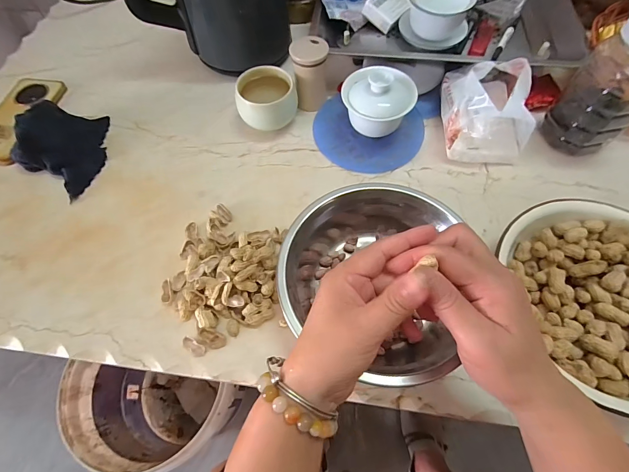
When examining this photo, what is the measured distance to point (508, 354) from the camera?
18.5cm

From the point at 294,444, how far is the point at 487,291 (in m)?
0.155

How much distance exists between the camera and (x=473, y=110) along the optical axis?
405 millimetres

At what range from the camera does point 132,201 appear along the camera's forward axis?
1.385 feet

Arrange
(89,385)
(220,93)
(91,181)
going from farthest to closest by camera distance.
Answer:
(89,385)
(220,93)
(91,181)

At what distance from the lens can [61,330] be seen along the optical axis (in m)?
0.342

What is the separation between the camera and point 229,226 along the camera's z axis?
0.398 meters

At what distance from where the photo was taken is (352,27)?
488mm

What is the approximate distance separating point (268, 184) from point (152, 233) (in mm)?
155

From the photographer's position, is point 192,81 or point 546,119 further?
point 192,81

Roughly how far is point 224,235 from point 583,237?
0.379 meters

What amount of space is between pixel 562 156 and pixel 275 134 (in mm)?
396

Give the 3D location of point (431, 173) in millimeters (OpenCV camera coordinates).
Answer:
(154, -82, 428)

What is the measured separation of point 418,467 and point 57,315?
0.641 metres

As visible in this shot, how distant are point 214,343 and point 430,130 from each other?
0.390 meters

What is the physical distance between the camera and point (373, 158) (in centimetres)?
44.1

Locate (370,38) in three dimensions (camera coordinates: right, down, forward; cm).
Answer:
(8.7, -30.6, 50.2)

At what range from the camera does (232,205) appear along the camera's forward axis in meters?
0.413

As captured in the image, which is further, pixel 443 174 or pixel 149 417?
pixel 149 417

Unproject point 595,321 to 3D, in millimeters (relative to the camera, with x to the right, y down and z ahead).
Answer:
(257, 79, 297)

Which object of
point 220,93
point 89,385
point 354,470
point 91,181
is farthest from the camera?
point 354,470

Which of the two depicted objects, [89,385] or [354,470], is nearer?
[89,385]

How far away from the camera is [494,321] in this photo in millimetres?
192
